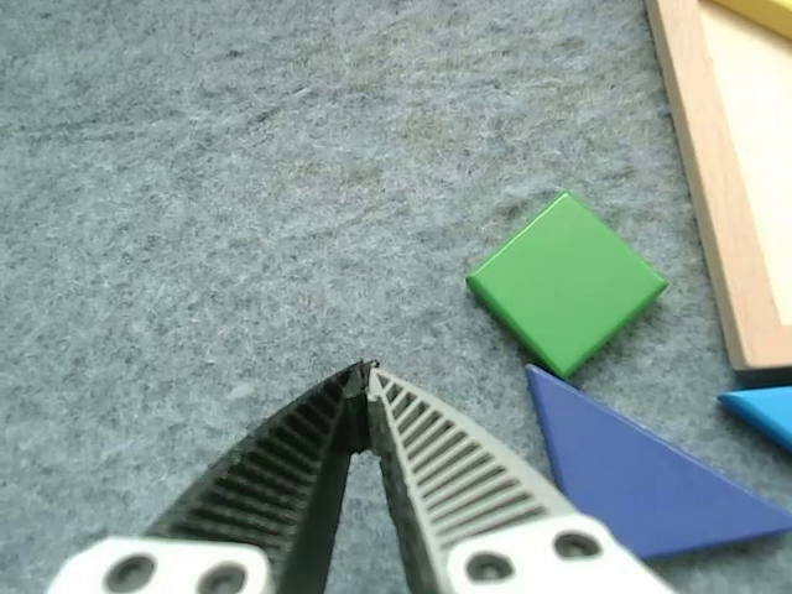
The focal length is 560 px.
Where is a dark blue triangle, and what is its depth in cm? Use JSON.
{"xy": [631, 478], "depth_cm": 12.4}
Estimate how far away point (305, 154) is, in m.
0.170
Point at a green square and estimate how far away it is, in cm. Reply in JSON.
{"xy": [568, 282], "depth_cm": 13.7}
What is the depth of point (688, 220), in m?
0.145
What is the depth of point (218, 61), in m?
0.184
